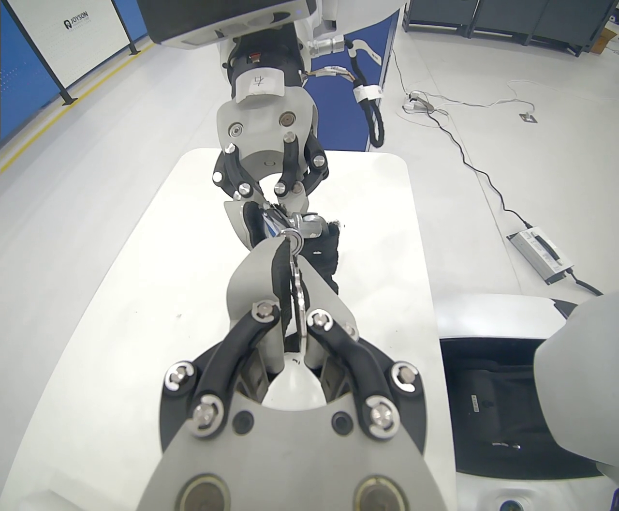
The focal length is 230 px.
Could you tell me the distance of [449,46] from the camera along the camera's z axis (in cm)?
259.9

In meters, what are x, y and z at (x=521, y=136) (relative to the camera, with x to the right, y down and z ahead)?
(1.675, -0.913, 1.583)

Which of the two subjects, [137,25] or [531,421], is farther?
[137,25]

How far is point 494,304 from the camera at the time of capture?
63.6 centimetres

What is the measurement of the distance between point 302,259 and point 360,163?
525mm

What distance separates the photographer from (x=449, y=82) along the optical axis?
2.064 metres

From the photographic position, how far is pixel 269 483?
4.9 cm

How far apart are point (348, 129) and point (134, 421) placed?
115.3 centimetres

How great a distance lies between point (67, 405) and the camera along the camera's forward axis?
1.040 feet

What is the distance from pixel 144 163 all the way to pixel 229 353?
2085mm

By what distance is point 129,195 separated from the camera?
1.499 meters

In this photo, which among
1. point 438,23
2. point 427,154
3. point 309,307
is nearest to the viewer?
point 309,307

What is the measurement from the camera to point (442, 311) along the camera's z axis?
2.135ft

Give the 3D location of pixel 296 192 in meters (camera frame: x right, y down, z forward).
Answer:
(0.000, -0.047, 0.162)

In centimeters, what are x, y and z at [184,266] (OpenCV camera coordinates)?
(-21.2, 1.5, 43.9)

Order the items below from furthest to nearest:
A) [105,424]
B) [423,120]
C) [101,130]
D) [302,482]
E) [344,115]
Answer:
[101,130]
[423,120]
[344,115]
[105,424]
[302,482]

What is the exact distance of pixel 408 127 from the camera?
1.719 m

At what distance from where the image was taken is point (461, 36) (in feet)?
9.209

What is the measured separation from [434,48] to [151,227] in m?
3.778

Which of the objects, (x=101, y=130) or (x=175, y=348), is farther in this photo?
(x=101, y=130)

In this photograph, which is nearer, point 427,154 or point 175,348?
point 175,348

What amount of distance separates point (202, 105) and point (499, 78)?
2.920 m

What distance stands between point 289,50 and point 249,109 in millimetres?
55
